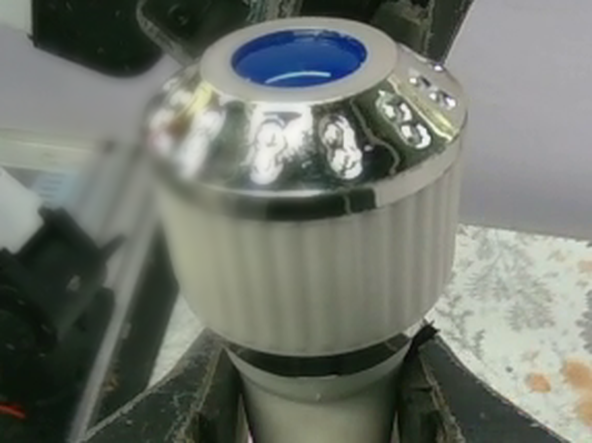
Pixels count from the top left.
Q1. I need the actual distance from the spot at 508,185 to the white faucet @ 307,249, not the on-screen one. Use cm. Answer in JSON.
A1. {"result_cm": 79}

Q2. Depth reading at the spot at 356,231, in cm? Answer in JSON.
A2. {"result_cm": 8}

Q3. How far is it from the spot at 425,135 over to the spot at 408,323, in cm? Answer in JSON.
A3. {"result_cm": 2}

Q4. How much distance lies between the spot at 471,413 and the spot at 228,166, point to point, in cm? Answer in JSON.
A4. {"result_cm": 4}

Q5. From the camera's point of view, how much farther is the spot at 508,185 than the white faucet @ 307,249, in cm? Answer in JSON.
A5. {"result_cm": 76}

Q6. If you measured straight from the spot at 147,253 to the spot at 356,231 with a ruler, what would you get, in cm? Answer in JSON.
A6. {"result_cm": 67}

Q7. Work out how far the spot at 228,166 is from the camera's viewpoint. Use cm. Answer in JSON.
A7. {"result_cm": 8}

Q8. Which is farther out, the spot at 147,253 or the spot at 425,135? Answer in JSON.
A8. {"result": "spot at 147,253"}

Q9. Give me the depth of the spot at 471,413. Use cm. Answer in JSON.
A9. {"result_cm": 9}

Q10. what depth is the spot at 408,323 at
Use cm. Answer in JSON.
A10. {"result_cm": 10}

